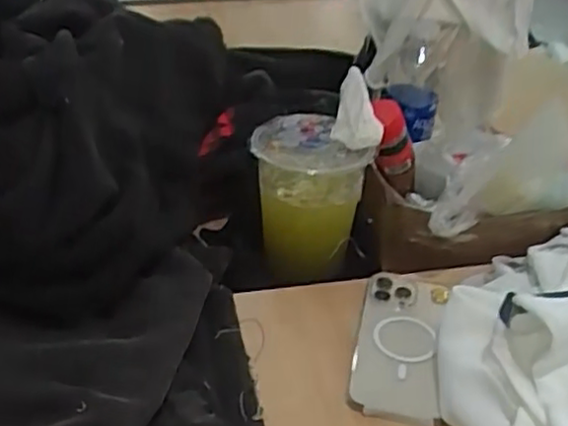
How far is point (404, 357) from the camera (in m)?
0.570
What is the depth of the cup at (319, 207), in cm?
70.2
